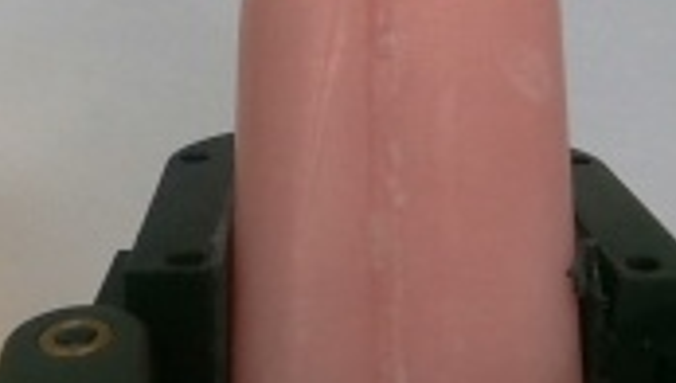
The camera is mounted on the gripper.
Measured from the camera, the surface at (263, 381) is 0.080 m away.
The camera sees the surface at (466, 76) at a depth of 0.083 m.
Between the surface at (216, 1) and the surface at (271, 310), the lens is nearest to the surface at (271, 310).
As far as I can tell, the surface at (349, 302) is 0.078 m from the camera.
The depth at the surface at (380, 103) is 0.082 m.
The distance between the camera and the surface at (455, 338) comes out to 0.077 m.
